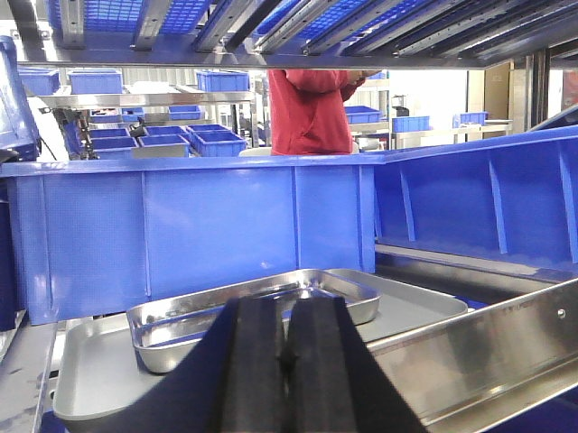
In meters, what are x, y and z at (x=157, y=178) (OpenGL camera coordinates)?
(-0.141, 0.023, -0.536)

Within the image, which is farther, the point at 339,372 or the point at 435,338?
the point at 435,338

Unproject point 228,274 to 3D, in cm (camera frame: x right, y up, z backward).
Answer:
(-6.1, -10.1, -58.3)

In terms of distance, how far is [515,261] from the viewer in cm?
57.7

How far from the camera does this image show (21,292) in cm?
49.1

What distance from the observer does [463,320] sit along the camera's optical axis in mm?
335

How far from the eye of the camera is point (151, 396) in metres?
0.08

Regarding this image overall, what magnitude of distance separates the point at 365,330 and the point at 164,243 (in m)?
0.26

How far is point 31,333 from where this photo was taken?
0.46m

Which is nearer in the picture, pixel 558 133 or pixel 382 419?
pixel 382 419

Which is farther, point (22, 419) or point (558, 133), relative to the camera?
point (558, 133)

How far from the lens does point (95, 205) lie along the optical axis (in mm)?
513

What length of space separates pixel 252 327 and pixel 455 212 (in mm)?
615

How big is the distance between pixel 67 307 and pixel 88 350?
0.09 metres

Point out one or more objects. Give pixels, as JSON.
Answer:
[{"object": "small shiny silver tray", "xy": [172, 338]}]

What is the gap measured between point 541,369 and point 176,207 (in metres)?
0.41

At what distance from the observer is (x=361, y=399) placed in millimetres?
76

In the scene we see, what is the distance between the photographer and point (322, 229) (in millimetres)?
647
